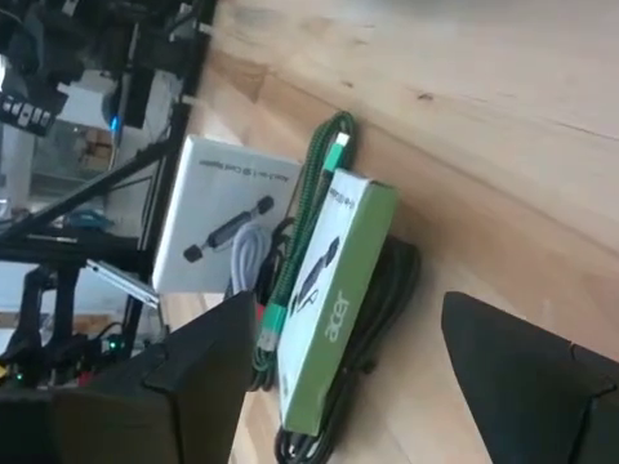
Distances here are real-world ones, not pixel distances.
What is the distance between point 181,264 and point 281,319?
10.0 cm

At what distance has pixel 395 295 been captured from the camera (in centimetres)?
19.7

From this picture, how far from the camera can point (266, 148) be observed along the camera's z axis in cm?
38.5

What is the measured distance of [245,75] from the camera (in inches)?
18.14

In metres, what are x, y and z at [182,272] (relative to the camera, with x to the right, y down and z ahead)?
(-0.097, 0.031, 0.317)

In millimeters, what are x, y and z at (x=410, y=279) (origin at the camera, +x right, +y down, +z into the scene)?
(48, 22, 196)

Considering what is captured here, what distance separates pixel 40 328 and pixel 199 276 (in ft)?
2.302

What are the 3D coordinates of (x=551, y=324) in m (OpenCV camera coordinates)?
(0.085, 0.032, 0.144)

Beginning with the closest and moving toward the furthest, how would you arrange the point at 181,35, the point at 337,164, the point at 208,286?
the point at 337,164, the point at 208,286, the point at 181,35

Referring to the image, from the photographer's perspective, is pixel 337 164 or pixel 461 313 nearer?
pixel 461 313

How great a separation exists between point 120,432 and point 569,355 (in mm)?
69

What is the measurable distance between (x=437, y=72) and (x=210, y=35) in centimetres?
50.1

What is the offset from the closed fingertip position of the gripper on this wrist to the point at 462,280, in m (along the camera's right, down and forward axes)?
(0.055, 0.001, 0.070)

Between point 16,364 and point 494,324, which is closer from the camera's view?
point 494,324

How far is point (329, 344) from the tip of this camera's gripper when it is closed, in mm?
80

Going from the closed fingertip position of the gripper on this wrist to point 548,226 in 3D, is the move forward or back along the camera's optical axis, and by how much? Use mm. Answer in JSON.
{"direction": "forward", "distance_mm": 41}

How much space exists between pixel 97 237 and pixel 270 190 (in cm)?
55.2

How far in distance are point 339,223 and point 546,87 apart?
0.326 feet

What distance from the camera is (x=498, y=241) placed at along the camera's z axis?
0.167 m

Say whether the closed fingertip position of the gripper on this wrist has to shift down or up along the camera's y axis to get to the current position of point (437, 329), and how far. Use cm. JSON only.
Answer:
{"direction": "down", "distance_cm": 2.4}

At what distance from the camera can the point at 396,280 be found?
195mm

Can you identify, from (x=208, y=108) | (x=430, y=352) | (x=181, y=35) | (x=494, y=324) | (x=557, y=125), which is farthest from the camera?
(x=181, y=35)

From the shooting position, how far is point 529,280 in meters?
0.153

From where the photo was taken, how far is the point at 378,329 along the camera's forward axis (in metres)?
0.202

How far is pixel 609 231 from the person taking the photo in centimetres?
13.3

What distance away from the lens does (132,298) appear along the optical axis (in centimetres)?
80.6

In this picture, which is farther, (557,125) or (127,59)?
(127,59)
